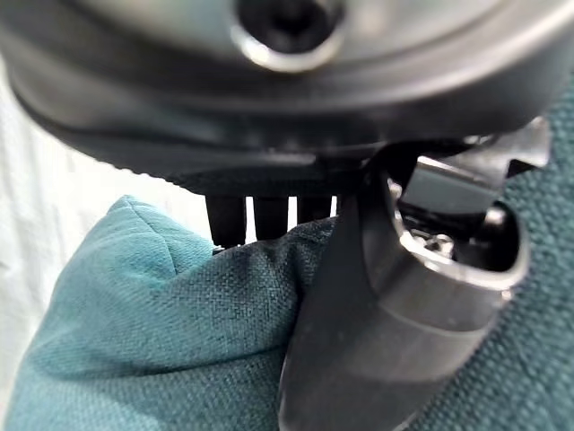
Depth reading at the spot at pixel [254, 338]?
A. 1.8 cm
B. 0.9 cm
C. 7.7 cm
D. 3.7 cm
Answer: C
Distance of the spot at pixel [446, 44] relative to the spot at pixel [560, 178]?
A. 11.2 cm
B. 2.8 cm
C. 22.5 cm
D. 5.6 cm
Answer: D
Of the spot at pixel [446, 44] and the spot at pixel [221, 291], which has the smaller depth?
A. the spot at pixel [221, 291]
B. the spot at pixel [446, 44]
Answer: B
